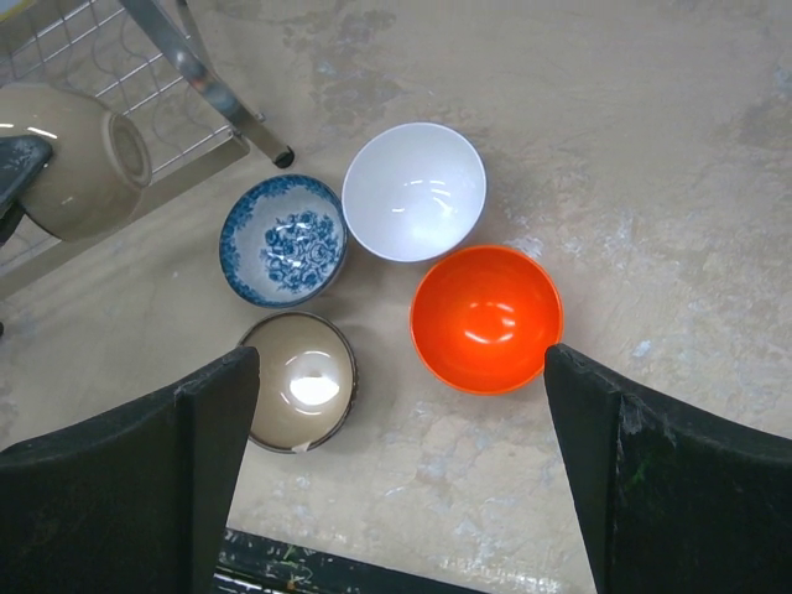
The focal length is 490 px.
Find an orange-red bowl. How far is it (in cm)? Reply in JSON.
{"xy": [485, 318], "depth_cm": 39.9}
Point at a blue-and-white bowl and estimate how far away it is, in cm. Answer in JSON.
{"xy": [282, 238], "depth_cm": 46.2}
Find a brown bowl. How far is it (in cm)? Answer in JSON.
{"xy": [296, 381], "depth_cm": 43.8}
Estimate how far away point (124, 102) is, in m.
0.561
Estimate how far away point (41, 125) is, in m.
0.303
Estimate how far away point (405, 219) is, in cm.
42.4
